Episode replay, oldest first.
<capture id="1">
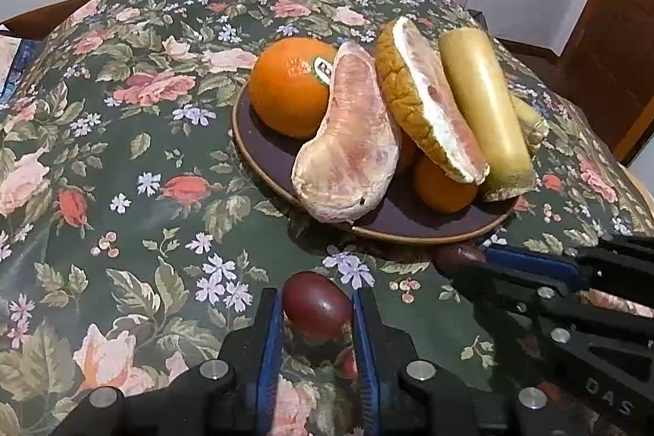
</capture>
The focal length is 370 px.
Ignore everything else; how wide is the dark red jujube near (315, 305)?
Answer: 25 mm
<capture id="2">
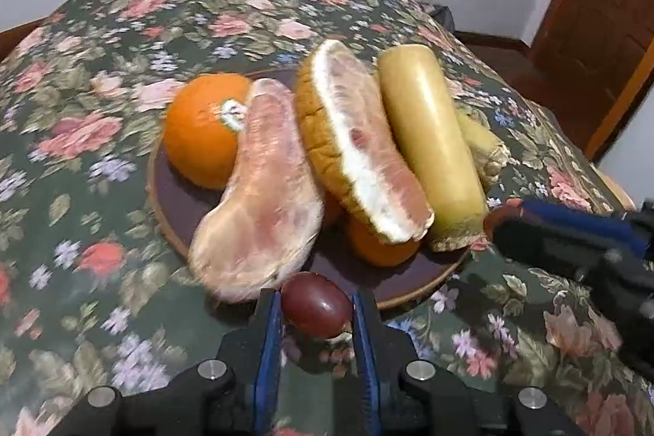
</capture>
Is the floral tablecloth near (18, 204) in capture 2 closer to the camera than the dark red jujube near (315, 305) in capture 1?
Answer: no
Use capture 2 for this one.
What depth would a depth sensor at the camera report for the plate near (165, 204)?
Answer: 179 mm
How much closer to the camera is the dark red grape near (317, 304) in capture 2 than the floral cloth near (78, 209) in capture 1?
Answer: 43 mm
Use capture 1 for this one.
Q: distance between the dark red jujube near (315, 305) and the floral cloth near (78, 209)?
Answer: 131 mm
